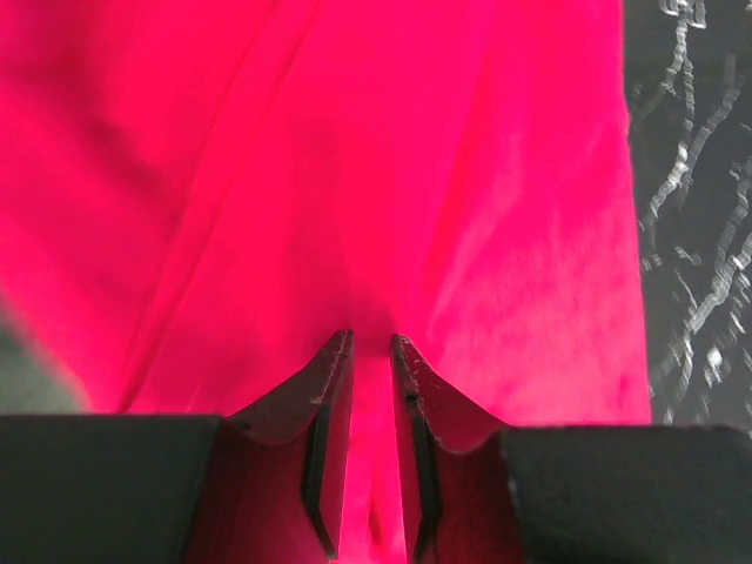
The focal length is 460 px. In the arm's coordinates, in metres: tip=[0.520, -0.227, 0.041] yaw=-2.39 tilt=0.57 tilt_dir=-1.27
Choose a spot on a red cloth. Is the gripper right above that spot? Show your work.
Red cloth: at (243, 179)
Where the gripper would land: (369, 340)
Offset right in the picture ≈ -0.036 m
Offset up in the picture ≈ 0.053 m
Picture right, in the arm's axes = (cos(yaw), sin(yaw)) = (cos(-2.39), sin(-2.39)) = (-0.731, -0.683)
Picture up, in the arm's axes = (-sin(yaw), cos(yaw)) = (0.683, -0.731)
Move = offset right × picture right + offset up × picture up = -0.036 × (-0.731, -0.683) + 0.053 × (0.683, -0.731) = (0.063, -0.014) m
Goal = tip + move = (0.520, -0.227) + (0.063, -0.014) = (0.583, -0.241) m
Distance to move = √(0.063² + (-0.014)²) = 0.065 m
Lined up (within 0.02 m)? 0.065 ≥ 0.02, so no
